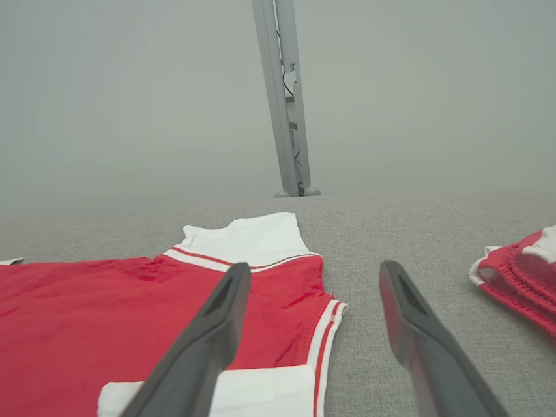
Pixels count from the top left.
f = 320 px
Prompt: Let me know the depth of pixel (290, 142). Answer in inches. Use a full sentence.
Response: Relative to the camera, pixel (290, 142) sits at a depth of 28.6 inches.

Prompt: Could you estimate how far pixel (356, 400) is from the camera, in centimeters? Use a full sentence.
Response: The depth of pixel (356, 400) is 18.4 centimeters.

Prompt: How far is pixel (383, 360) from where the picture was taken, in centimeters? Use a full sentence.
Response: Pixel (383, 360) is at a depth of 20.3 centimeters.

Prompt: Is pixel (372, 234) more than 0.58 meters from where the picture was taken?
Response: Nope.

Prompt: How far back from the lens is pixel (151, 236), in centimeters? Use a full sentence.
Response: The depth of pixel (151, 236) is 40.2 centimeters.

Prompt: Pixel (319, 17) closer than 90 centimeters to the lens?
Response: Yep.

